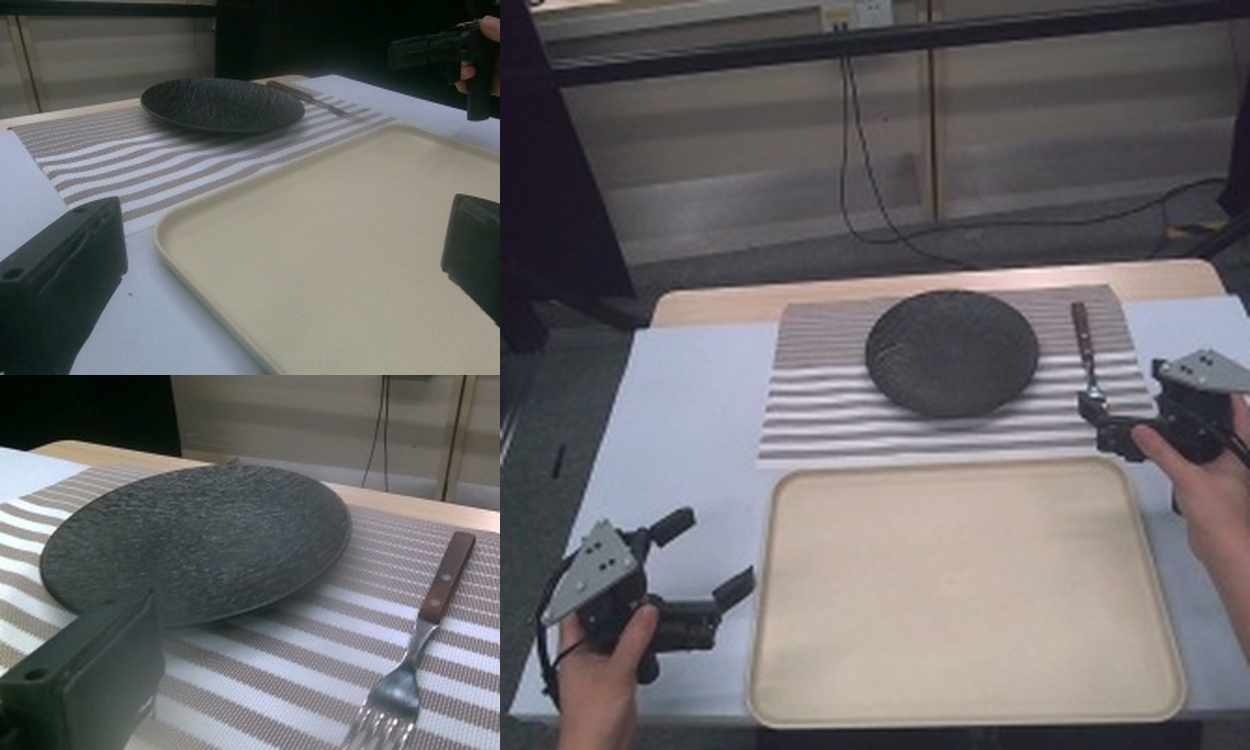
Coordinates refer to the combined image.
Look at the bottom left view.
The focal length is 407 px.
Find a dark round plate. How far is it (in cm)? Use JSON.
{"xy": [194, 540], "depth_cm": 29.7}
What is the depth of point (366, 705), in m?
0.19
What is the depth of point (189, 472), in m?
0.36
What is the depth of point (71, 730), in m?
0.06
